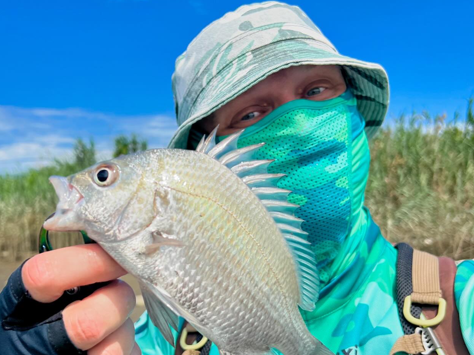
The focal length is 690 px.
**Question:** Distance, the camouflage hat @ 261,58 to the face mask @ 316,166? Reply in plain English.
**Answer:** About 0.116 meters.

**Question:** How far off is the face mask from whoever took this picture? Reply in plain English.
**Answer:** Around 0.641 meters.

